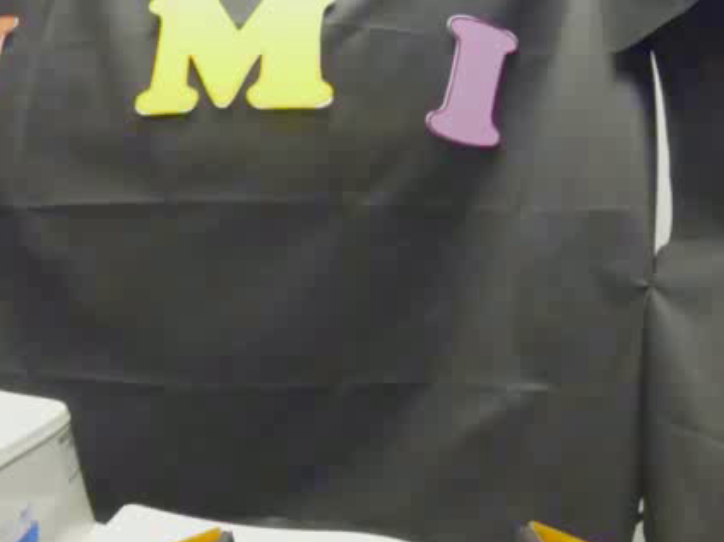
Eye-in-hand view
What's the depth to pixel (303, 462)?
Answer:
approx. 1.115 metres
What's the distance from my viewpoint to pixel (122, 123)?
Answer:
approx. 1.023 metres
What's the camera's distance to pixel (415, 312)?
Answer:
approx. 1.102 metres
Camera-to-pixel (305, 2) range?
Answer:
approx. 1.014 metres
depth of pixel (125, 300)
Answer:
approx. 1.058 metres
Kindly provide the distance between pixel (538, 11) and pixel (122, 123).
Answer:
approx. 0.911 metres
